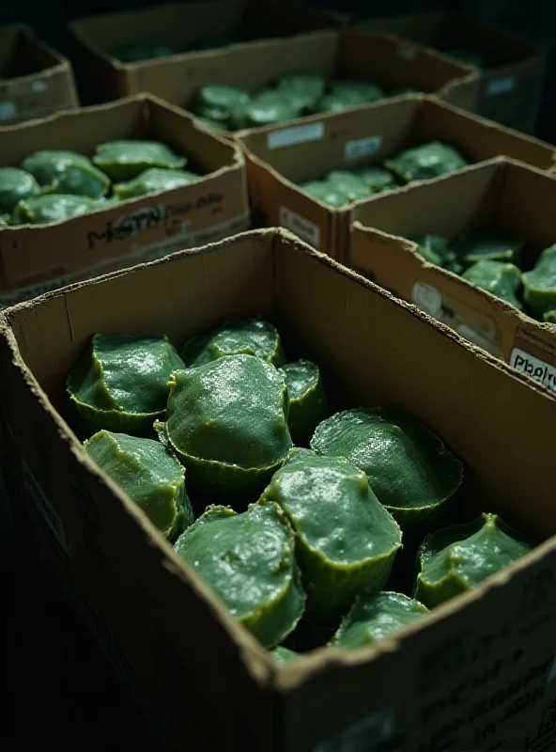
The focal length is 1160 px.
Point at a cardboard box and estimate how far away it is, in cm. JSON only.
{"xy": [500, 54], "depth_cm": 151.7}
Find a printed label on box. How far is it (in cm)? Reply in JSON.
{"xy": [45, 509], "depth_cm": 86.2}
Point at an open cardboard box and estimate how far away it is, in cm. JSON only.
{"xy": [304, 58], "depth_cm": 147.2}
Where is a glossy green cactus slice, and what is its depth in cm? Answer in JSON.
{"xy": [334, 530], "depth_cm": 78.9}
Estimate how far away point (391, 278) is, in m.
1.03
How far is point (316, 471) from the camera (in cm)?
81.6
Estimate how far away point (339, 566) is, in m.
0.77
